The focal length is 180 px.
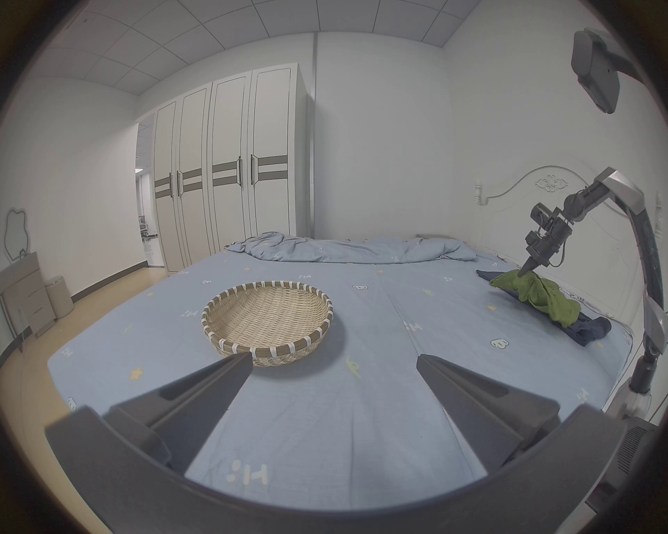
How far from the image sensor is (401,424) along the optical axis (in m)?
0.201

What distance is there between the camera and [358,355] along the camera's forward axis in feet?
1.123

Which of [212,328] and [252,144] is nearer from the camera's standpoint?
[212,328]

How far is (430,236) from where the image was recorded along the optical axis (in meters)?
1.673

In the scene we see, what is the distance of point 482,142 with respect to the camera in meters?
1.026

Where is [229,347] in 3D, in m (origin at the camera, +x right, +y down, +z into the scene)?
(-0.165, 0.126, 0.241)

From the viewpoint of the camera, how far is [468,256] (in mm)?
957

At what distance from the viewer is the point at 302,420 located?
0.698 feet

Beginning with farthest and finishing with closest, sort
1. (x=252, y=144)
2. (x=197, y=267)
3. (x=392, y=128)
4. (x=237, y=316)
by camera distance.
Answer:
1. (x=392, y=128)
2. (x=252, y=144)
3. (x=197, y=267)
4. (x=237, y=316)

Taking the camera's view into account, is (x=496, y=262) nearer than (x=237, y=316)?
No

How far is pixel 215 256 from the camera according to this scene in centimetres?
99.2

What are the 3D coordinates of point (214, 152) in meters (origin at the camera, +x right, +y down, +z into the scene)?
(-0.988, -0.927, 1.147)

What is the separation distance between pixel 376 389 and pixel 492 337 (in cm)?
34.0

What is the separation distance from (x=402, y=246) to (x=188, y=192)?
1792mm

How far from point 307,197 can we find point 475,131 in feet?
5.681

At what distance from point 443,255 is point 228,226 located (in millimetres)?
1644

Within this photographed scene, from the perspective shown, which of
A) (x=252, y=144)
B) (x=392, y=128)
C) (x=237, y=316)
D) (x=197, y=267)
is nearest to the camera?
(x=237, y=316)

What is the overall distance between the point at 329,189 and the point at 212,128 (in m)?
1.217

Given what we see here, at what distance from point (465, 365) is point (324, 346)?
30.0 centimetres

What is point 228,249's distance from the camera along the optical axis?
112.9 centimetres

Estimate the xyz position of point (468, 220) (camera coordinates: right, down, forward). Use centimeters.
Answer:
(123.9, -42.8, 141.4)

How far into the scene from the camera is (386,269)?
31.20 inches

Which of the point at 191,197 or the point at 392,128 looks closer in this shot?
the point at 191,197
